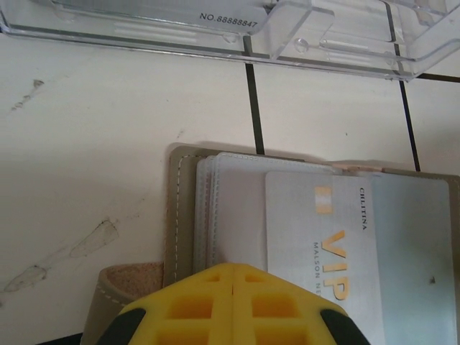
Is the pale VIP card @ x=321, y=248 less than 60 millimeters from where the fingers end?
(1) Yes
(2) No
(1) Yes
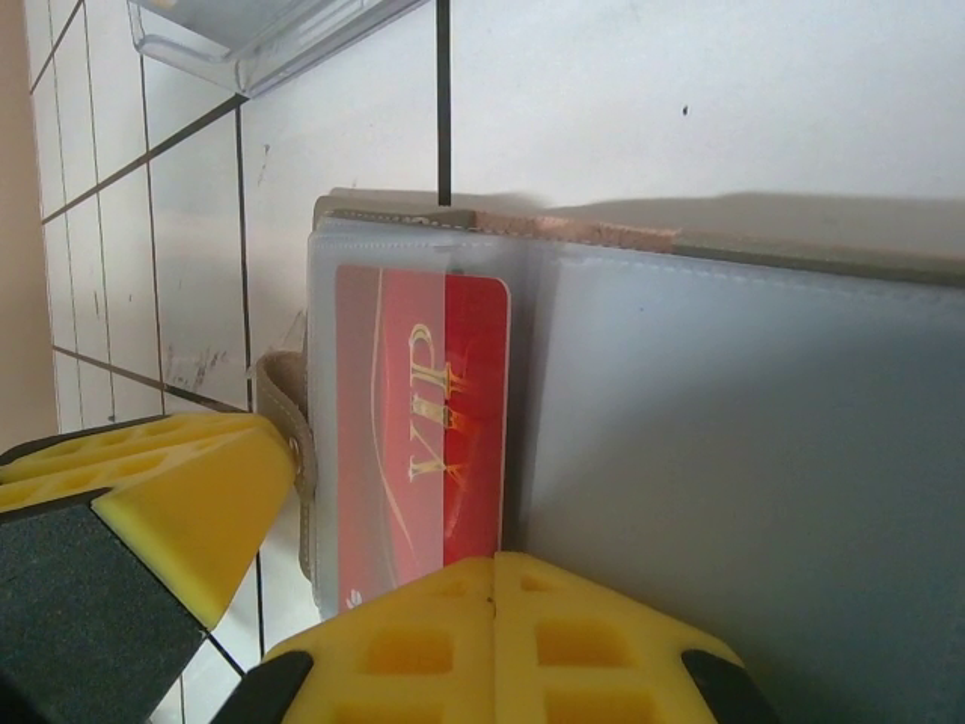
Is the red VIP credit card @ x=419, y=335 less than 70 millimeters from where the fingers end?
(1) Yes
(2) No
(1) Yes
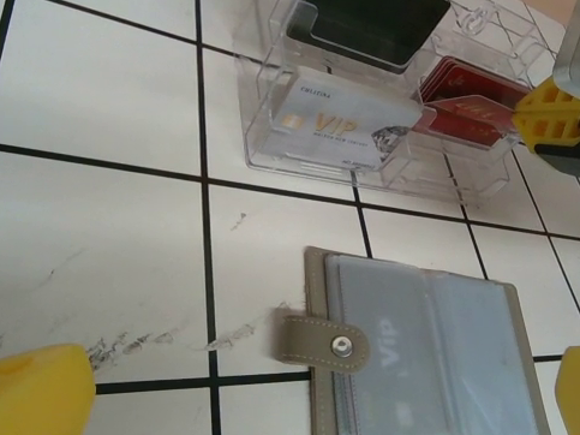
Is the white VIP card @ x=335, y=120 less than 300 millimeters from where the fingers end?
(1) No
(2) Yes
(2) Yes
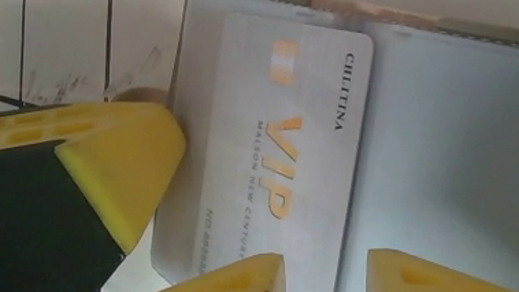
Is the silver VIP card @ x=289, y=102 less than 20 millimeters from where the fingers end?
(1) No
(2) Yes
(1) No
